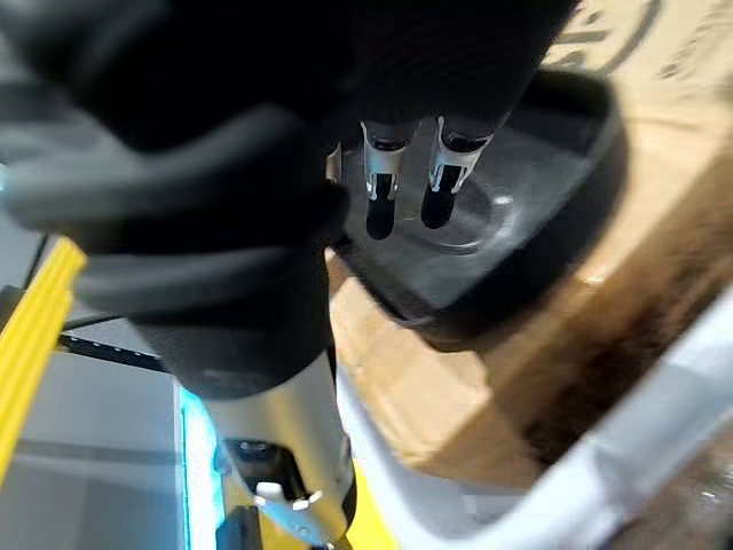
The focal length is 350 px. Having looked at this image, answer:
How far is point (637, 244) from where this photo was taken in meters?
0.163

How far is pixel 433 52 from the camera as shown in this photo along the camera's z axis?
0.053 m

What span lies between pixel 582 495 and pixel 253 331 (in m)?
0.167

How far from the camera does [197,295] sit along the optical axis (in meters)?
0.061

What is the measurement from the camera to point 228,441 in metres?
0.087

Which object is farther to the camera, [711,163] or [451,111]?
[711,163]

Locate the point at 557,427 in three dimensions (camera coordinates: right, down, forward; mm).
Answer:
(118, 82, 205)

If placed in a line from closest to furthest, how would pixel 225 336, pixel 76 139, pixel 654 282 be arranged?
pixel 76 139, pixel 225 336, pixel 654 282

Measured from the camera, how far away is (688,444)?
5.56 inches

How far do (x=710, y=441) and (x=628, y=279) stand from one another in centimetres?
7.6

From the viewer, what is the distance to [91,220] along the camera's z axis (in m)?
0.053

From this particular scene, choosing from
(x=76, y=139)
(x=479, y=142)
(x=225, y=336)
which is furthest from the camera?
(x=479, y=142)

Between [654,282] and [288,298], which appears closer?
[288,298]

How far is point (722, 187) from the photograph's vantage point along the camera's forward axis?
0.530 ft

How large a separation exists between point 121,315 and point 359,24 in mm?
61

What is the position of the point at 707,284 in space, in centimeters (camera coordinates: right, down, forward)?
(18.8, -0.2, 18.4)

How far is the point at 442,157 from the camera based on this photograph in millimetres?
137

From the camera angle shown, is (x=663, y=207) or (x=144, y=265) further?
(x=663, y=207)

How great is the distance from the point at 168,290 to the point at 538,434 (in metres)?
0.218

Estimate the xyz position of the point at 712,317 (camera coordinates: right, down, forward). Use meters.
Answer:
(0.149, 0.012, 0.143)

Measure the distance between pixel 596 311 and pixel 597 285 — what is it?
14 millimetres

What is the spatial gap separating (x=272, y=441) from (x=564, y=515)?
147 mm

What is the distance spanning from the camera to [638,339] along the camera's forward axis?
19.0 cm
